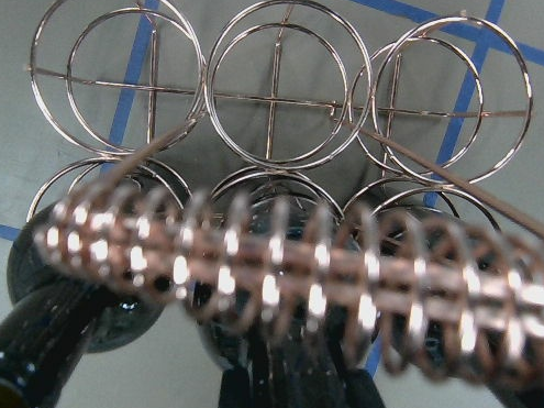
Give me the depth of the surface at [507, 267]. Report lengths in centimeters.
Relative to the camera, the surface at [507, 267] sits at a depth of 16 cm.
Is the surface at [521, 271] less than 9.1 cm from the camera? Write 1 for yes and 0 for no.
0
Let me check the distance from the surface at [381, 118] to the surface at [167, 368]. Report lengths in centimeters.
The surface at [167, 368] lies at a distance from the surface at [381, 118] of about 25 cm.
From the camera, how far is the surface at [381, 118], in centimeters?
Measured from the camera, the surface at [381, 118] is 37 cm away.
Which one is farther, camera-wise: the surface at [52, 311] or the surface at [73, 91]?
Comparing the surface at [52, 311] with the surface at [73, 91], the object at greater depth is the surface at [73, 91].
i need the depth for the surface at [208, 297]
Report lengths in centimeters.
The surface at [208, 297] is at a depth of 18 cm.
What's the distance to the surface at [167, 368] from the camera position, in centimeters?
From the viewpoint of this photo, the surface at [167, 368] is 39 cm away.
